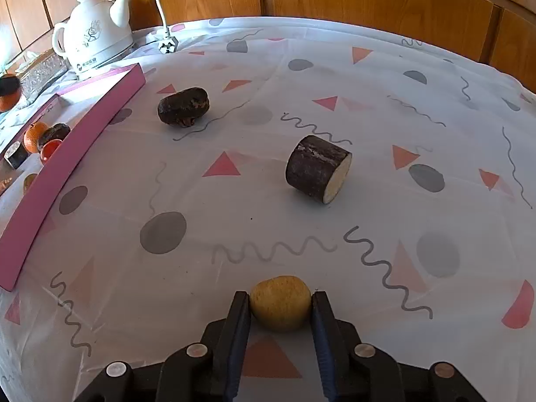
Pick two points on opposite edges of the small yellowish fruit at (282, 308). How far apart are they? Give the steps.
Actual span ≈ 2.5 cm
Edges: (277, 276), (286, 332)
Span in the image = √((286 − 277)² + (332 − 276)²) = 57 px
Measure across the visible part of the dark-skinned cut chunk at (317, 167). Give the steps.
Actual span ≈ 3.4 cm
Edges: (304, 194), (330, 142)
Span in the image = √((330 − 304)² + (194 − 142)²) = 58 px
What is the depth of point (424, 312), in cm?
12.0
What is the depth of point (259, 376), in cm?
10.6
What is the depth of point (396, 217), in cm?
15.7
